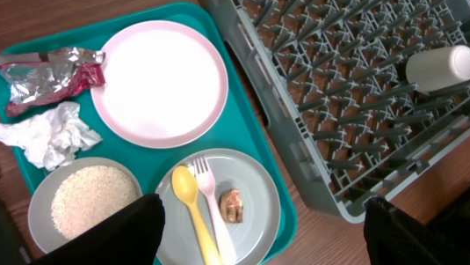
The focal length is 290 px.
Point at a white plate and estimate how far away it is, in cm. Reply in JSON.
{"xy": [159, 83], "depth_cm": 42.1}
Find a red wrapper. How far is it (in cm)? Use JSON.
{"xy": [45, 78], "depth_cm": 34.2}
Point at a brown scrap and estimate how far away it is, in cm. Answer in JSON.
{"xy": [234, 205], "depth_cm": 41.2}
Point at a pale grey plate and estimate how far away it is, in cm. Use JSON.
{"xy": [264, 186], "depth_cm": 44.2}
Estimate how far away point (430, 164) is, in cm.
42.9
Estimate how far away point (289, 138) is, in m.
0.408
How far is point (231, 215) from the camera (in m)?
0.405
